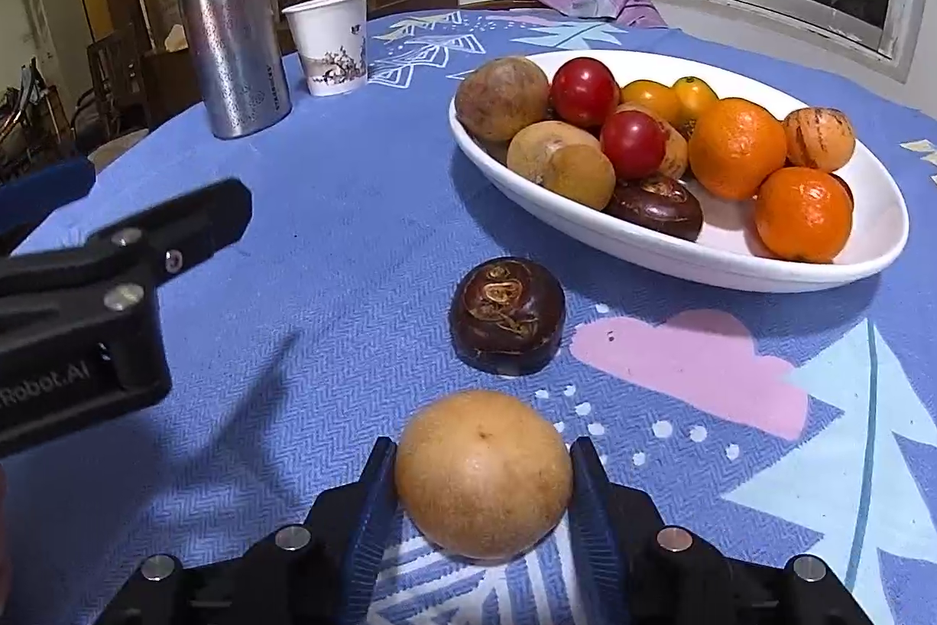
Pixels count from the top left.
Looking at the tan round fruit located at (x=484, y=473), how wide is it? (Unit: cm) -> 4.1 centimeters.
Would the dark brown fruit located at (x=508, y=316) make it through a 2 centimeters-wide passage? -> No.
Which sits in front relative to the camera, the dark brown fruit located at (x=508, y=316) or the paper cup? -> The dark brown fruit.
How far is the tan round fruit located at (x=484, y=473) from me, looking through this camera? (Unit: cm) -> 10.1 centimeters.
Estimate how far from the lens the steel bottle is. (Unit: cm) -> 24.4 centimeters.
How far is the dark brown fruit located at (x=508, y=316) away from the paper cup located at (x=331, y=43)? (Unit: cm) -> 30.8 centimeters.
